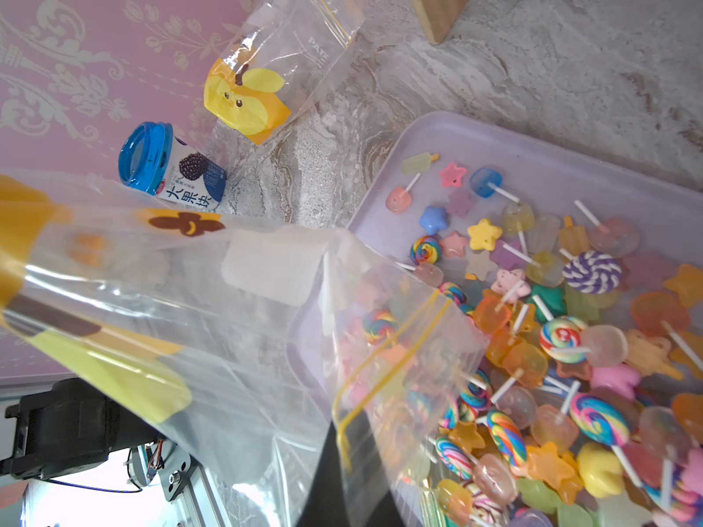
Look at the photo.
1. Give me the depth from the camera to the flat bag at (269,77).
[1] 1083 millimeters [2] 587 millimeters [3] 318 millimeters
[3]
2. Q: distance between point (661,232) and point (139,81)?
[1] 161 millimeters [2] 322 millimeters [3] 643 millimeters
[3]
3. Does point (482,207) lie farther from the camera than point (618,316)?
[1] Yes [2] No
[1]
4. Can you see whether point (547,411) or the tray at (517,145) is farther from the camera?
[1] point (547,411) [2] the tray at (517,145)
[2]
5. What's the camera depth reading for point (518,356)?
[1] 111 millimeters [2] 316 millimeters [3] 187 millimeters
[3]
